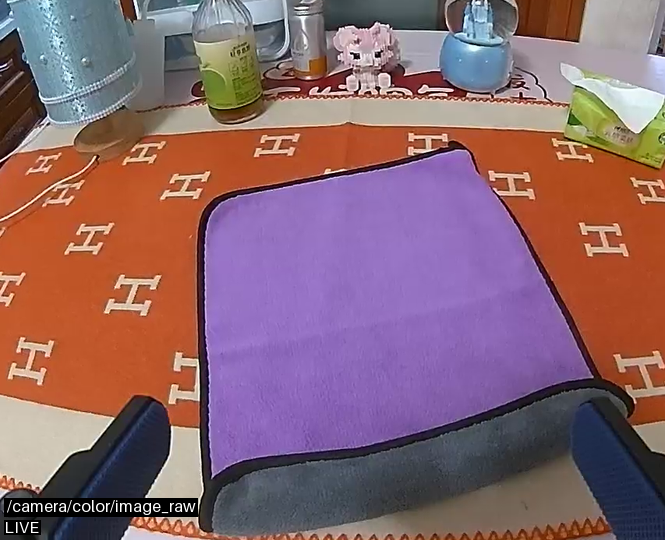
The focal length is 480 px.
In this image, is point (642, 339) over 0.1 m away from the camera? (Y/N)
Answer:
Y
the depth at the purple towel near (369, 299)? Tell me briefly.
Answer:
Maybe 0.384 m.
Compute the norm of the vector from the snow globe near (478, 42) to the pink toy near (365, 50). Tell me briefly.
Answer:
I'd say 0.150 m.
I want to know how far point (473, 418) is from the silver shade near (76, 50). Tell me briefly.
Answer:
Looks like 0.535 m.
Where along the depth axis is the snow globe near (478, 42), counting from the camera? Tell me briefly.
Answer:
0.556 m or so.
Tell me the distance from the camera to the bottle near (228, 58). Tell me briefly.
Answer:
I'd say 0.513 m.
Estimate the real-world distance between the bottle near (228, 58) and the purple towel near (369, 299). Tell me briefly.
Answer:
Roughly 0.336 m.
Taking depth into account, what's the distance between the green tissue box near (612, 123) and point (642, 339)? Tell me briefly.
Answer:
0.268 m
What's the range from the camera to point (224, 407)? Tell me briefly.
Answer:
Maybe 0.331 m.
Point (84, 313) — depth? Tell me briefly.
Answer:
It's roughly 0.403 m from the lens.
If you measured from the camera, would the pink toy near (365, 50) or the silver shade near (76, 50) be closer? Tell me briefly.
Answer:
The silver shade is nearer the lens.
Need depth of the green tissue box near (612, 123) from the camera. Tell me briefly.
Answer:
Roughly 0.464 m from the viewpoint.
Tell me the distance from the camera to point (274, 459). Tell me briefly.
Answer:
Roughly 0.295 m.
